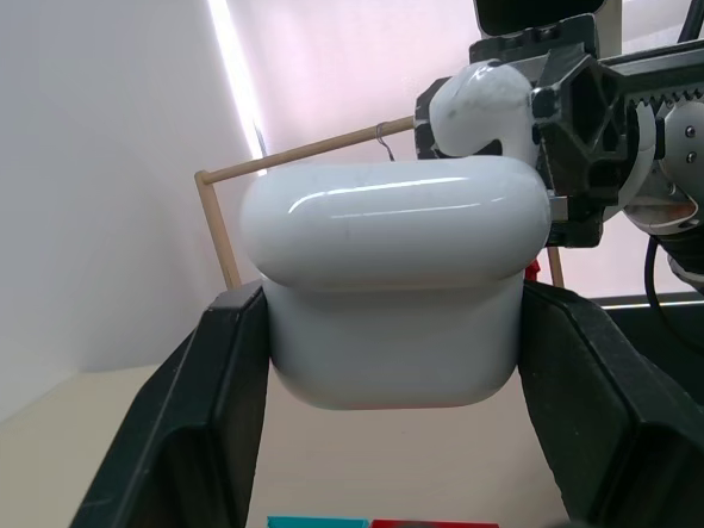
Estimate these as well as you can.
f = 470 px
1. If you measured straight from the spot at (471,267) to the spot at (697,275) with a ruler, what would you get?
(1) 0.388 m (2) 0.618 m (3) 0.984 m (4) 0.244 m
(4)
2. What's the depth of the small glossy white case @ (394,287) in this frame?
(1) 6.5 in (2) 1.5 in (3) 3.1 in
(3)
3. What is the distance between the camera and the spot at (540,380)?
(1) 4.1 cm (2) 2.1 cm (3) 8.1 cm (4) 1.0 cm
(3)
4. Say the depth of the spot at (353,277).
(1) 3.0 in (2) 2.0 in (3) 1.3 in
(1)
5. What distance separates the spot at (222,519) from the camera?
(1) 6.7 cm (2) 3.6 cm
(1)
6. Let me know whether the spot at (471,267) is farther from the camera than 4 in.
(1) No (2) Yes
(1)
